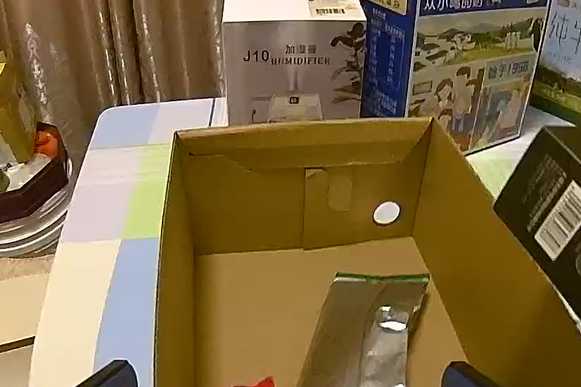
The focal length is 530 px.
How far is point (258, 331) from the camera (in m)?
0.41
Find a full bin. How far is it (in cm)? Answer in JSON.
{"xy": [2, 188], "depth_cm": 94.2}
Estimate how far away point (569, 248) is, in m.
0.17
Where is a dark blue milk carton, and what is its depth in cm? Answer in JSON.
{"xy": [452, 20], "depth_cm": 46.2}
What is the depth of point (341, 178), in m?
0.43
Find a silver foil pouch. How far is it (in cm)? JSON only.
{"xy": [354, 378], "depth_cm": 31.7}
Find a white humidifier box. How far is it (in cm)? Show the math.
Position in the image: (294, 51)
Edges: (221, 54), (364, 54)
Span in pixels = 364 - 221 = 143 px
True span ≈ 13.4 cm
Depth = focal length * true span / span in pixels = 530 * 13.4 / 143 = 49.7 cm
